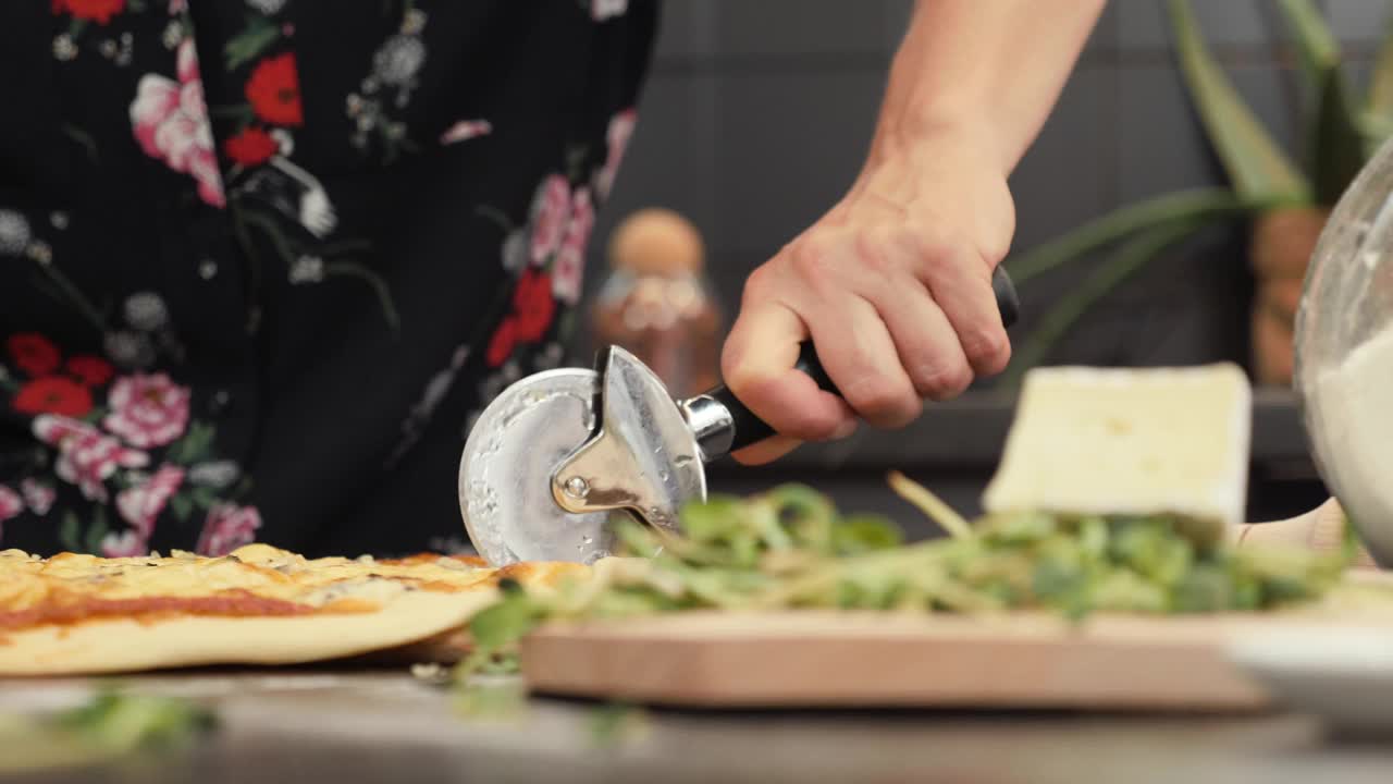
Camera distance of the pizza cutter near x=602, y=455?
88.2 centimetres

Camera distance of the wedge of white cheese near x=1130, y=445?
71.5 centimetres

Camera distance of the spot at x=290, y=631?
75.3 centimetres

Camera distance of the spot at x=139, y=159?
109.1 centimetres

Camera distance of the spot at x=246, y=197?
110.5 centimetres

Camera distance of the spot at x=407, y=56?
114.2 centimetres

